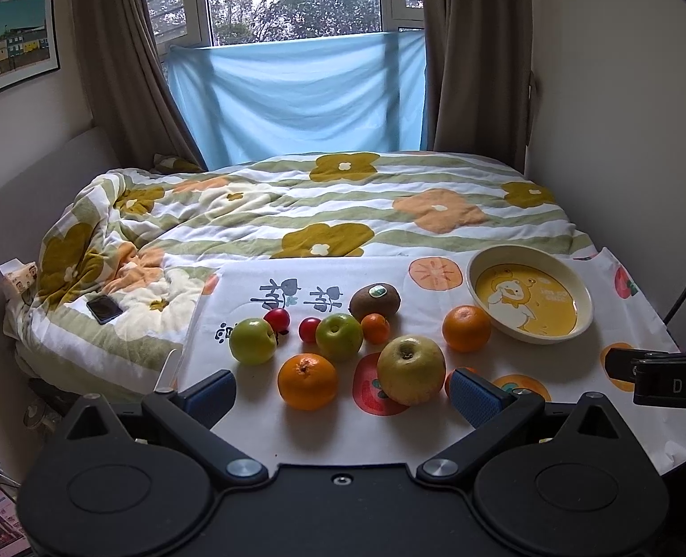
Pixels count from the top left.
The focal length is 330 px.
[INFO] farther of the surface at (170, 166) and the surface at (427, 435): The surface at (170, 166).
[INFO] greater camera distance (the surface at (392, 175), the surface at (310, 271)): The surface at (392, 175).
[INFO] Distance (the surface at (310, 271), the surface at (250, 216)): 62.7 centimetres.
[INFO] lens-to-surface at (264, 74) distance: 139.4 centimetres.
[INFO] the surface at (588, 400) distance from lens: 7.6 centimetres.
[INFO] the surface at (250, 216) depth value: 105.0 centimetres.
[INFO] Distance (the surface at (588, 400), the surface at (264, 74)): 175.2 centimetres.
